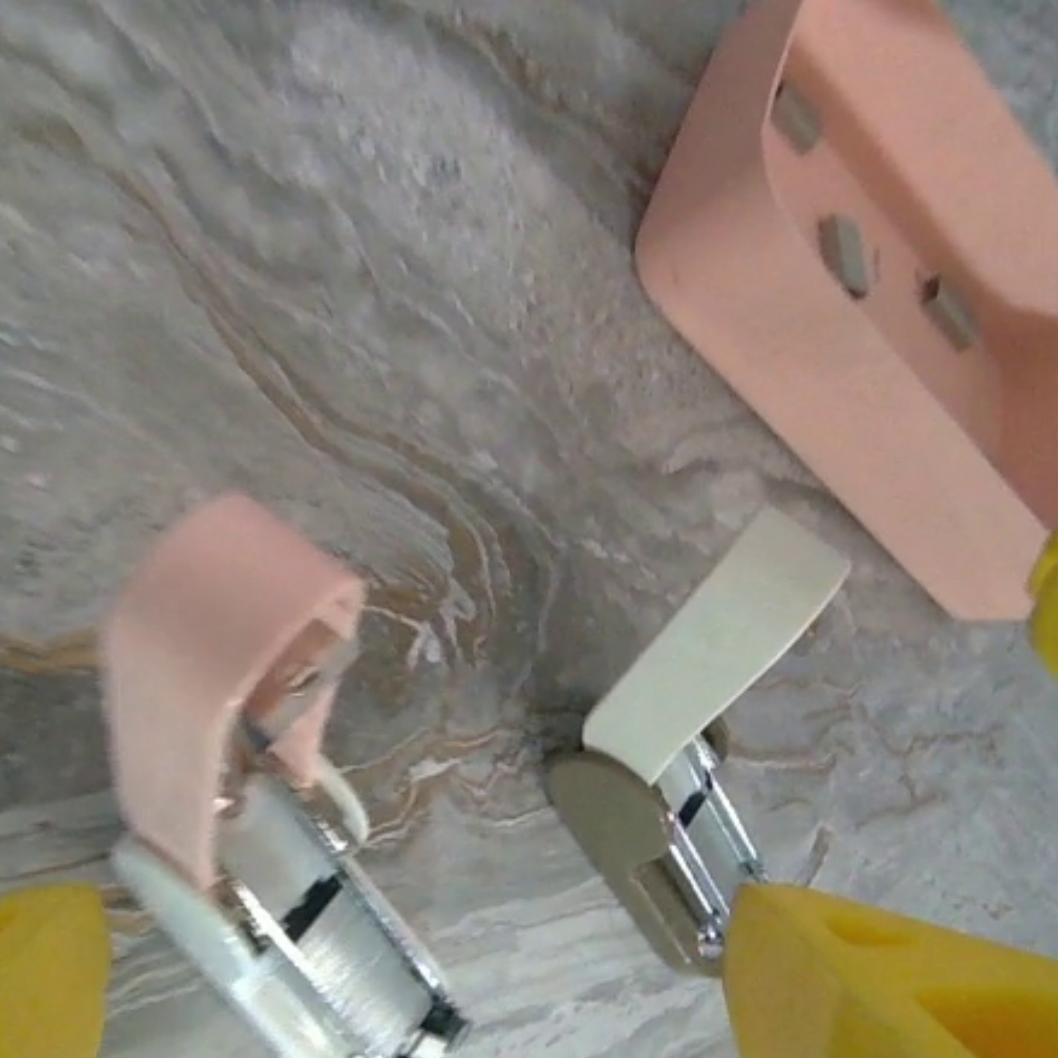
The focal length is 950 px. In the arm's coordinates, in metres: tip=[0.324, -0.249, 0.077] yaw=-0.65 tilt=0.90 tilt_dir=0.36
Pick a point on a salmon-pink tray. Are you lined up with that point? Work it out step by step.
Salmon-pink tray: at (827, 411)
Where the gripper would land if it went straight down: (239, 914)
Offset right in the picture: about 0.151 m
Offset up in the picture: about 0.114 m
Picture right, in the arm's axes = (cos(yaw), sin(yaw)) = (cos(-0.65), sin(-0.65)) = (0.796, -0.605)
Picture up, in the arm's axes = (-sin(yaw), cos(yaw)) = (0.605, 0.796)
Move = offset right * picture right + offset up * picture up = 0.151 * (0.796, -0.605) + 0.114 * (0.605, 0.796) = (0.189, -0.001) m
Target = tip + move = (0.324, -0.249) + (0.189, -0.001) = (0.513, -0.250) m
Length of the move = sqrt(0.189^2 + (-0.001)^2) = 0.189 m
Lined up (within 0.02 m)? 0.189 >= 0.02, so no
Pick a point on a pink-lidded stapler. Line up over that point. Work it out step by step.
Pink-lidded stapler: at (274, 824)
Where the gripper would land if it went straight down: (239, 914)
Offset right in the picture: about 0.005 m
Offset up in the picture: about 0.011 m
Picture right, in the arm's axes = (cos(yaw), sin(yaw)) = (cos(-0.65), sin(-0.65)) = (0.796, -0.605)
Picture up, in the arm's axes = (-sin(yaw), cos(yaw)) = (0.605, 0.796)
Move = offset right * picture right + offset up * picture up = 0.005 * (0.796, -0.605) + 0.011 * (0.605, 0.796) = (0.011, 0.006) m
Target = tip + move = (0.324, -0.249) + (0.011, 0.006) = (0.335, -0.243) m
Length of the move = sqrt(0.011^2 + 0.006^2) = 0.013 m
Lined up before the move (within 0.02 m)? 0.013 < 0.02, so yes
